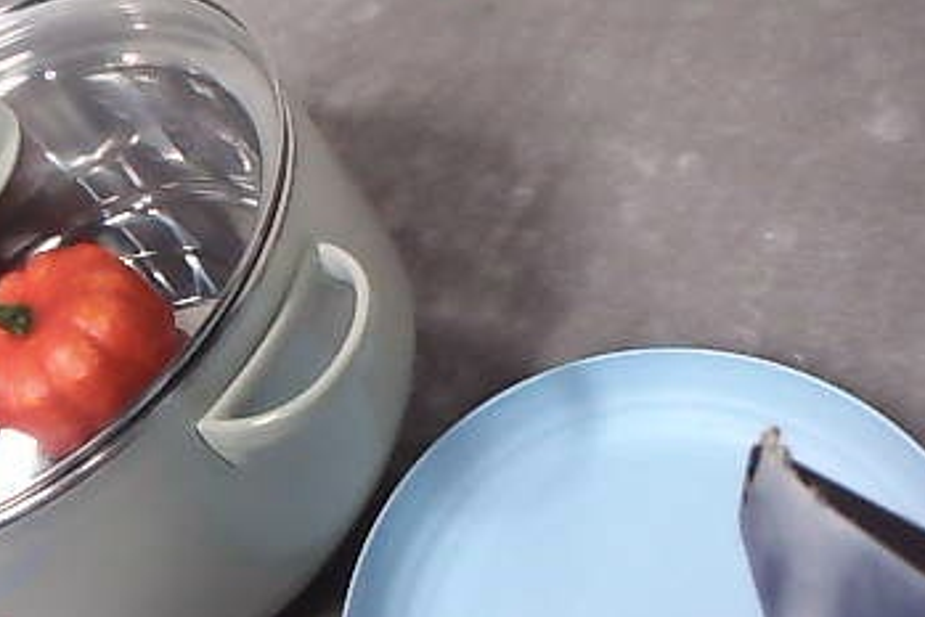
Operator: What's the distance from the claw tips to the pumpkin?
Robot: 0.303 m
